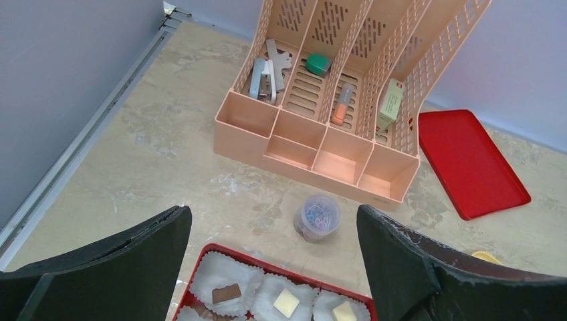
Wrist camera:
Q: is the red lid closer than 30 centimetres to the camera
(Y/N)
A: N.
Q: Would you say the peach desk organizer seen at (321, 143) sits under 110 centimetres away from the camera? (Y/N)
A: Y.
